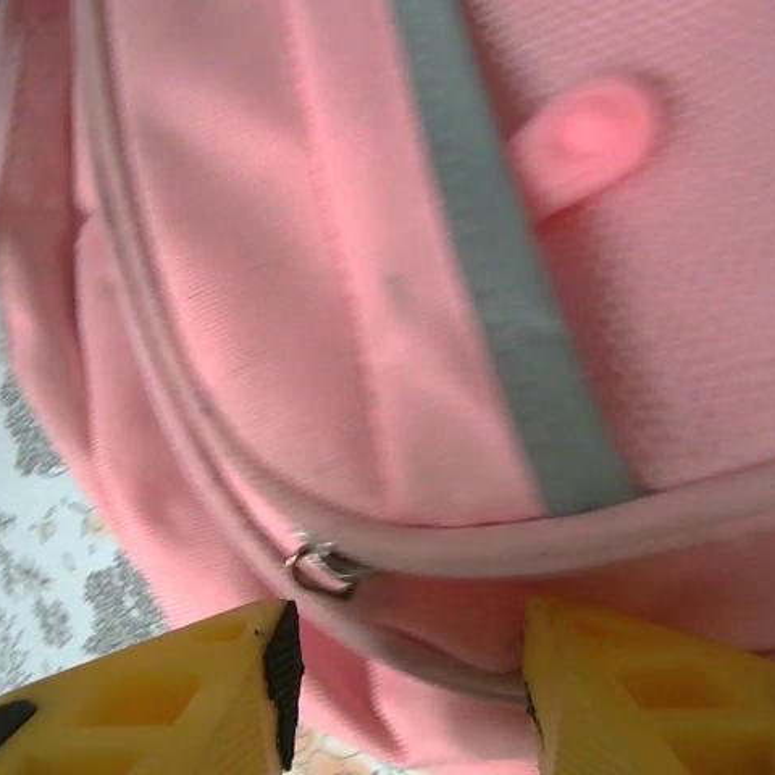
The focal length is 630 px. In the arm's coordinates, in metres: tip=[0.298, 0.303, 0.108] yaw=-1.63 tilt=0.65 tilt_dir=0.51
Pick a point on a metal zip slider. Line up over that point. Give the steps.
Metal zip slider: pixel (318, 565)
Where the gripper would land: (408, 627)
Offset right in the image ~ -0.014 m
Offset up in the image ~ 0.009 m
Image right, in the arm's axes = (cos(yaw), sin(yaw)) = (cos(-1.63), sin(-1.63)) = (-0.059, -0.998)
Image up, in the arm's axes = (-sin(yaw), cos(yaw)) = (0.998, -0.059)
Move = offset right * image right + offset up * image up = -0.014 * (-0.059, -0.998) + 0.009 * (0.998, -0.059) = (0.010, 0.013) m
New position = tip + move = (0.298, 0.303) + (0.010, 0.013) = (0.308, 0.316) m
Distance to move = sqrt(0.010**2 + 0.013**2) = 0.016 m
Lined up before the move (within 0.02 m)? 0.016 < 0.02, so yes
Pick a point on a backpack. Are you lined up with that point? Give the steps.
Backpack: pixel (425, 315)
Where the gripper would land: (408, 627)
Offset right in the image ~ 0.007 m
Offset up in the image ~ 0.044 m
Image right, in the arm's axes = (cos(yaw), sin(yaw)) = (cos(-1.63), sin(-1.63)) = (-0.059, -0.998)
Image up, in the arm's axes = (-sin(yaw), cos(yaw)) = (0.998, -0.059)
Move = offset right * image right + offset up * image up = 0.007 * (-0.059, -0.998) + 0.044 * (0.998, -0.059) = (0.043, -0.010) m
New position = tip + move = (0.298, 0.303) + (0.043, -0.010) = (0.341, 0.293) m
Distance to move = sqrt(0.043**2 + (-0.010)**2) = 0.044 m
Lined up (within 0.02 m)? 0.044 >= 0.02, so no
